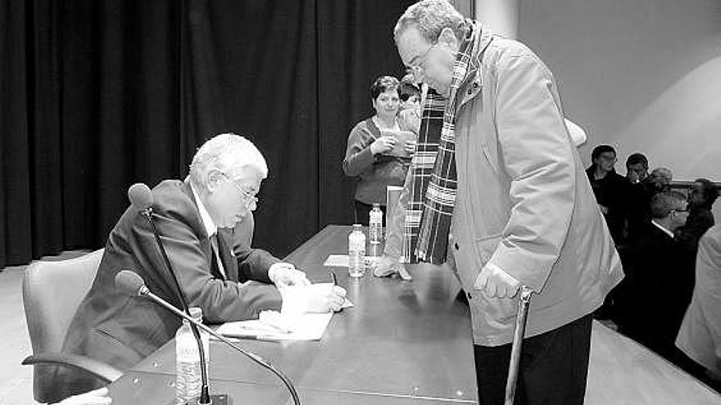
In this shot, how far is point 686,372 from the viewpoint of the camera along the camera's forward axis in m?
3.87

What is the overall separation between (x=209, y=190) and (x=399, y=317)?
0.63 metres

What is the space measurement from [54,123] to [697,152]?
4.96m

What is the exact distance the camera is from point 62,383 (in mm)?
1900

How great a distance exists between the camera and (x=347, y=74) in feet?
20.1

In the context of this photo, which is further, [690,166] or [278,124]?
[278,124]

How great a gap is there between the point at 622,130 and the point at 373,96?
6.31ft

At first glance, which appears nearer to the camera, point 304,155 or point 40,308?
point 40,308

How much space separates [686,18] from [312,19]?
2787 mm

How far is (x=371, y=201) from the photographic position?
381cm

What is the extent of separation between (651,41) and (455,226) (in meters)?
3.65

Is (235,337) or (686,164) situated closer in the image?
(235,337)

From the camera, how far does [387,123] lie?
12.8ft

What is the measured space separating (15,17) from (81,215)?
177 cm

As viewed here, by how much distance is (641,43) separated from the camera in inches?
195

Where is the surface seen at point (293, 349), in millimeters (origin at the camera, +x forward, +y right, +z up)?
(1700, -149, -329)

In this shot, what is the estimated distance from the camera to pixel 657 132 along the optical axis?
4750mm

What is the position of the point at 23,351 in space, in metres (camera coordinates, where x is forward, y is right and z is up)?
(4.02, -1.78, -0.79)

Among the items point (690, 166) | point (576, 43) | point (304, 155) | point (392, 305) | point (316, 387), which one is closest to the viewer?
point (316, 387)

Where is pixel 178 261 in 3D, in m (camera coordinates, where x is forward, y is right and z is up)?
(1.93, -0.46, -0.15)

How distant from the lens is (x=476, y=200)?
5.68 ft

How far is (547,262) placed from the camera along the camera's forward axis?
5.18ft

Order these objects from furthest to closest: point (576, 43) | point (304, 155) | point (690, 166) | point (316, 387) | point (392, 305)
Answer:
point (304, 155), point (576, 43), point (690, 166), point (392, 305), point (316, 387)
